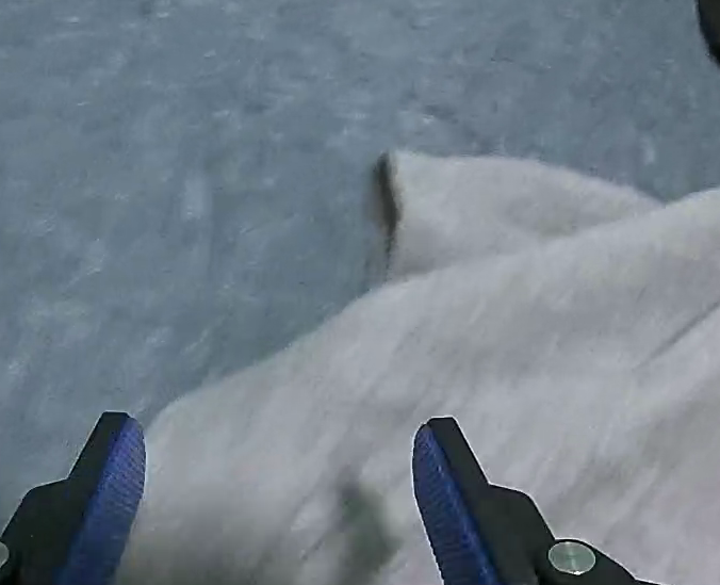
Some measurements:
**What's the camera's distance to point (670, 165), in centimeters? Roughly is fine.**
39

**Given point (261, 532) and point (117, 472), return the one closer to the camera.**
point (117, 472)

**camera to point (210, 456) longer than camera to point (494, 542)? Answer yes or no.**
yes

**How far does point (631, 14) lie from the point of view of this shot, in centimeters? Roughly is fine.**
48

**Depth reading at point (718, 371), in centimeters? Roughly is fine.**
29

